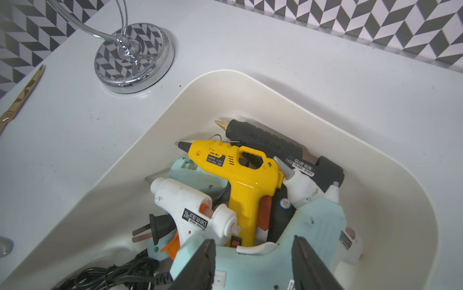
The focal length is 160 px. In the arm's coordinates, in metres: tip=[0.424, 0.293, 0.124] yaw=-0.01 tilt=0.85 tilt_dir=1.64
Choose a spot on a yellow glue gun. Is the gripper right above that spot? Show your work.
Yellow glue gun: at (240, 170)
Where the gripper would land: (246, 229)
Offset right in the image: about -0.005 m
Offset up in the image: about 0.055 m
Image right, in the arm's axes = (cos(yaw), sin(yaw)) = (cos(-0.01), sin(-0.01)) = (1.000, -0.010)
Image up, in the arm's axes = (-sin(yaw), cos(yaw)) = (0.010, 1.000)
Move = offset right * image right + offset up * image up = -0.005 * (1.000, -0.010) + 0.055 * (0.010, 1.000) = (-0.004, 0.055) m
Goal = tip + move = (0.424, 0.293) + (-0.004, 0.055) = (0.420, 0.348) m
Distance to move = sqrt((-0.004)^2 + 0.055^2) = 0.055 m
Lined up (within 0.02 m)? 0.055 >= 0.02, so no
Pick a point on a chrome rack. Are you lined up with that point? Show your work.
Chrome rack: at (135, 75)
Where the gripper would land: (246, 229)
Offset right in the image: about -0.197 m
Offset up in the image: about 0.234 m
Image right, in the arm's axes = (cos(yaw), sin(yaw)) = (cos(-0.01), sin(-0.01)) = (1.000, -0.010)
Image up, in the arm's axes = (-sin(yaw), cos(yaw)) = (0.010, 1.000)
Move = offset right * image right + offset up * image up = -0.197 * (1.000, -0.010) + 0.234 * (0.010, 1.000) = (-0.195, 0.236) m
Goal = tip + move = (0.424, 0.293) + (-0.195, 0.236) = (0.229, 0.529) m
Distance to move = sqrt((-0.195)^2 + 0.236^2) = 0.306 m
Lined up (within 0.02 m)? 0.306 >= 0.02, so no
